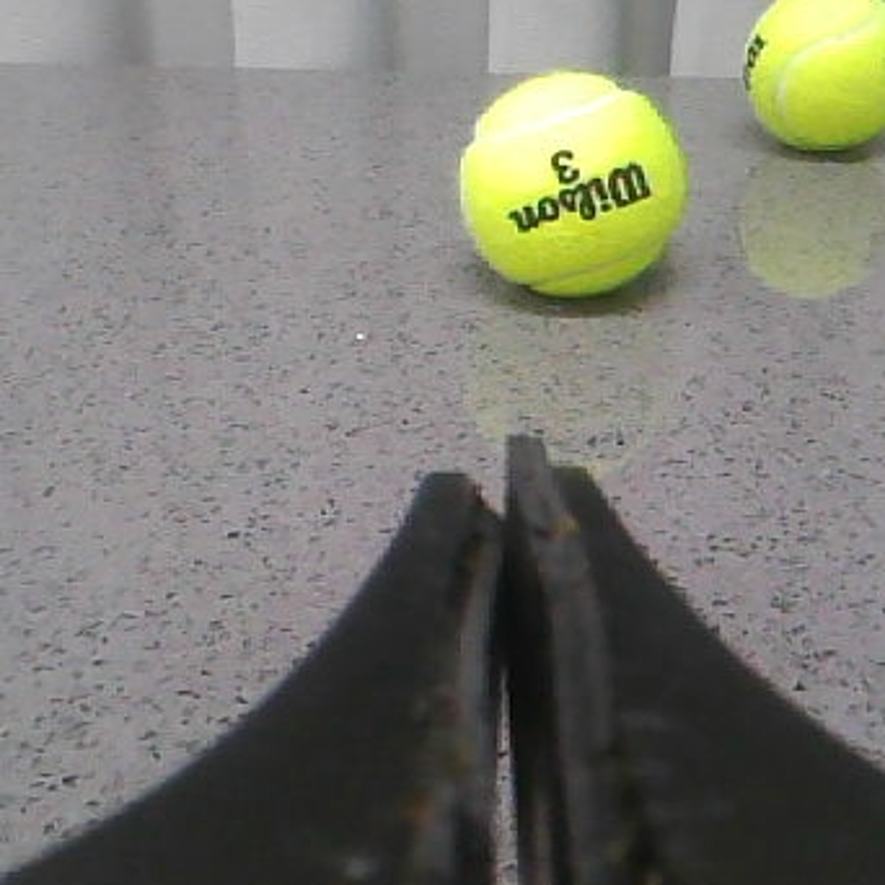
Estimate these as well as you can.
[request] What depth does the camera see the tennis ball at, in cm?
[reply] 37.3
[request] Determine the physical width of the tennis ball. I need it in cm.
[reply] 7.1
